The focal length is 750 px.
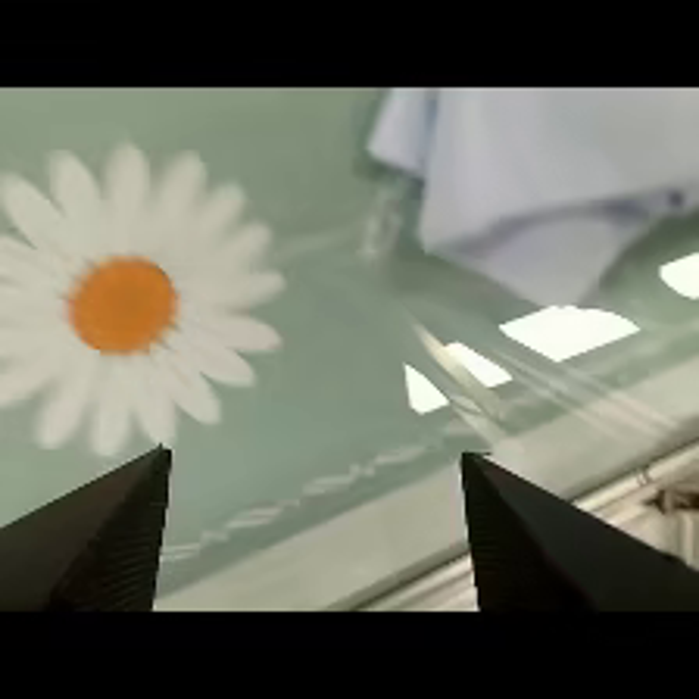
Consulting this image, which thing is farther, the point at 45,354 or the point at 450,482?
the point at 450,482

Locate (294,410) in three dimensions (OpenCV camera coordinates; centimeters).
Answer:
(-1.3, 2.1, 32.0)

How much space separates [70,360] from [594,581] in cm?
23.6

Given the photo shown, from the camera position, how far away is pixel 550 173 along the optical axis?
1.046ft

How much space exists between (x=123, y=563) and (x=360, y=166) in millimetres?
226

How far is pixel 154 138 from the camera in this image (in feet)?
0.866

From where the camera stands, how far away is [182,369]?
0.972 feet

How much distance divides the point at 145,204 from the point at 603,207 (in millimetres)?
203

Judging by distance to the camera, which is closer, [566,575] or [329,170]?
[566,575]

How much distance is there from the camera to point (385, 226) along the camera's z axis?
30.7cm

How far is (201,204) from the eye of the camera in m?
0.278

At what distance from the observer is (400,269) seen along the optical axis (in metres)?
0.316

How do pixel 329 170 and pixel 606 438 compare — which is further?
pixel 606 438

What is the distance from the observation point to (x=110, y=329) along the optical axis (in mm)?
281

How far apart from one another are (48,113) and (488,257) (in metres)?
0.185

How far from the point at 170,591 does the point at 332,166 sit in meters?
0.193

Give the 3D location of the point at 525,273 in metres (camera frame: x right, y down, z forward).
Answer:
(0.090, -0.040, 0.337)

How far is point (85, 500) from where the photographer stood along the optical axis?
0.097m

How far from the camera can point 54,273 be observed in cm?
26.5

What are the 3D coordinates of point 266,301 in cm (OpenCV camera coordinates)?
(-2.4, -2.4, 30.0)

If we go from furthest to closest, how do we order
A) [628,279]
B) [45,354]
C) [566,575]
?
[628,279] → [45,354] → [566,575]

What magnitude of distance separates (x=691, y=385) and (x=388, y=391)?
179 millimetres

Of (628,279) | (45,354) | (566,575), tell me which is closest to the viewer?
(566,575)
